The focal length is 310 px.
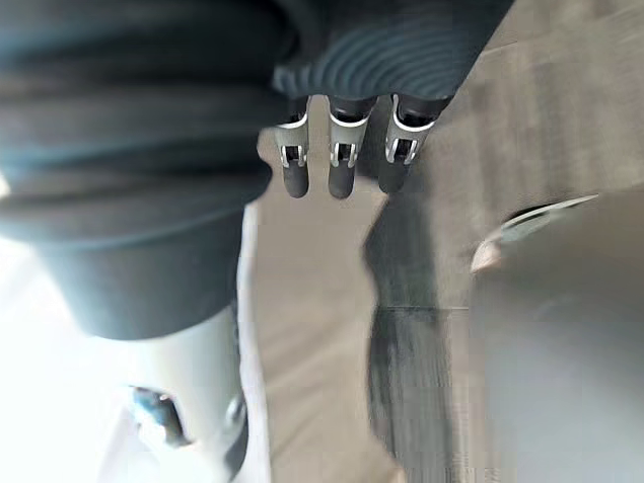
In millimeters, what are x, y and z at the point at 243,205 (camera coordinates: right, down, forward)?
(-16, -8, 64)

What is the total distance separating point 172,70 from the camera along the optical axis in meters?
0.045

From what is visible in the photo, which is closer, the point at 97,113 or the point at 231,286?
the point at 97,113

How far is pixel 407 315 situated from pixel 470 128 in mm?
346

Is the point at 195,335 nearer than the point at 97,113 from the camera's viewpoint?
No

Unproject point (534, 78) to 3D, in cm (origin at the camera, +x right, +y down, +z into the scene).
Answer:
(33.4, -25.6, 49.7)

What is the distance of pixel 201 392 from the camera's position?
0.072 meters

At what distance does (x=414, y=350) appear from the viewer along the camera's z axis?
57.0 centimetres

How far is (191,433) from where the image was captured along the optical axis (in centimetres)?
7.2

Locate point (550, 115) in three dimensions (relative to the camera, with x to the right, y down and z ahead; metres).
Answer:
(0.357, -0.197, 0.494)

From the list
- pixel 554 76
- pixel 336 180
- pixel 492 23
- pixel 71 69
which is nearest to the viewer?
pixel 71 69

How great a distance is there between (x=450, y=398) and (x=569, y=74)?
0.566 m

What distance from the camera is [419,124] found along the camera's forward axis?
0.363 ft

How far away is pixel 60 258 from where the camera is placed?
5.4cm

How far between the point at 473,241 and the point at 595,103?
266 millimetres

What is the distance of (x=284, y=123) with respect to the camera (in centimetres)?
6.3

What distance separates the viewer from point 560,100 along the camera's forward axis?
1.603 feet

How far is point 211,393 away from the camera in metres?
0.074

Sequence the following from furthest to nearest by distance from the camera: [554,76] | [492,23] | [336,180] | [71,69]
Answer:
1. [554,76]
2. [336,180]
3. [492,23]
4. [71,69]

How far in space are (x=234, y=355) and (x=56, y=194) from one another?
0.053 m

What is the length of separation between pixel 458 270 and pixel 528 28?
398 millimetres

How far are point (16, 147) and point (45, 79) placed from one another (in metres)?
0.012

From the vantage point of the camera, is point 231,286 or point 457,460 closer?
point 231,286
